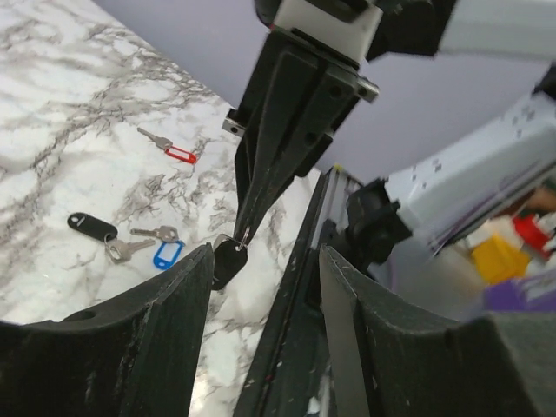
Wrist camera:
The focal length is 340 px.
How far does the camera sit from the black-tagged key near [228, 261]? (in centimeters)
approximately 22.9 centimeters

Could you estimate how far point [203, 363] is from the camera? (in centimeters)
approximately 32.1 centimeters

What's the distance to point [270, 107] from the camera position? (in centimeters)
approximately 20.8 centimeters

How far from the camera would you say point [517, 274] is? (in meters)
approximately 0.789 meters

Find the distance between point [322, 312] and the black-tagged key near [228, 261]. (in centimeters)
approximately 26.1 centimeters

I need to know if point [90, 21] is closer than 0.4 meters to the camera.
no

